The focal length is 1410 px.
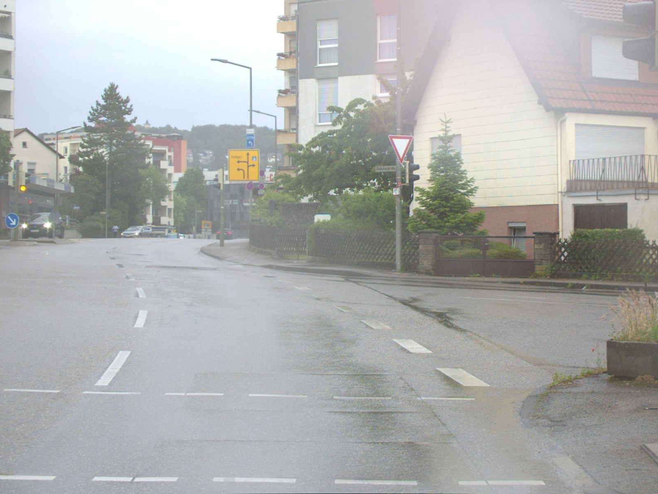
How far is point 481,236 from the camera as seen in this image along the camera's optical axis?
36.7 metres

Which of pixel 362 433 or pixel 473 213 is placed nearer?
pixel 362 433

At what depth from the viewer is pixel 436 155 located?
43137mm

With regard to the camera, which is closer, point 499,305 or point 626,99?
point 499,305

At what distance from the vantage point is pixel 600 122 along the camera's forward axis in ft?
123

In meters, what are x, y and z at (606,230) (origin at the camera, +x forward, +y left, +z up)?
(33.70, -6.64, 0.38)

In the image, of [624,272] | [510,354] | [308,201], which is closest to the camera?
[510,354]

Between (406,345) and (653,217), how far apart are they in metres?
19.5

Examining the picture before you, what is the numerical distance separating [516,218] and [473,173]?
9.94ft

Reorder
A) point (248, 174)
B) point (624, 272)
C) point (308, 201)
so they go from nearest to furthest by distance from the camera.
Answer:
1. point (624, 272)
2. point (308, 201)
3. point (248, 174)

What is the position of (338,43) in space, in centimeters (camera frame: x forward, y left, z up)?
(6948, -45, 997)

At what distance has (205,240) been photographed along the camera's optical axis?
67116 mm

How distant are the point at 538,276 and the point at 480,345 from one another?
17.2 meters

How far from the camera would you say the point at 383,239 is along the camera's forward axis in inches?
1601

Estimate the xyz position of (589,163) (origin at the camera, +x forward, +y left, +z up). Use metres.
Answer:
(37.41, -6.94, 2.20)

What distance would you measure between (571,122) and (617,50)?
2916mm

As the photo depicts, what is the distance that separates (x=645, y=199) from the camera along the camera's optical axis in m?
34.9

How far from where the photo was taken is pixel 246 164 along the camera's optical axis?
67.2 meters

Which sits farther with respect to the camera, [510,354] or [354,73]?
[354,73]

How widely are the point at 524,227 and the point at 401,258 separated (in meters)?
4.15

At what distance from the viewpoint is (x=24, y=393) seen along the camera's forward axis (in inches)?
477

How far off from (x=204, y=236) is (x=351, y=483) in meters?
59.3

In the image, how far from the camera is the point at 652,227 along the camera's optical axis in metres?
34.6
